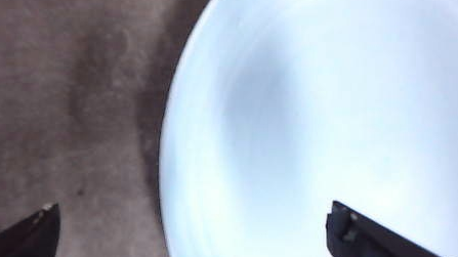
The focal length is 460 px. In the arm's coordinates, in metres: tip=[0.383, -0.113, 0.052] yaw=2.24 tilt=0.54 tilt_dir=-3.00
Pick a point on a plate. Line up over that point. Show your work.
Plate: pixel (340, 125)
Spot straight below the gripper: (173, 211)
Offset right in the picture ~ 0.074 m
Offset up in the picture ~ 0.032 m
Picture right, in the arm's axes = (cos(yaw), sin(yaw)) = (cos(2.24), sin(2.24)) = (-0.620, 0.784)
Picture up, in the arm's axes = (-sin(yaw), cos(yaw)) = (-0.784, -0.620)
Move = offset right * picture right + offset up * picture up = 0.074 * (-0.620, 0.784) + 0.032 * (-0.784, -0.620) = (-0.071, 0.038) m
Goal = tip + move = (0.383, -0.113) + (-0.071, 0.038) = (0.312, -0.075) m
Length of the move = sqrt((-0.071)**2 + 0.038**2) = 0.081 m
Lined up before moving (within 0.02 m)? 0.081 >= 0.02, so no
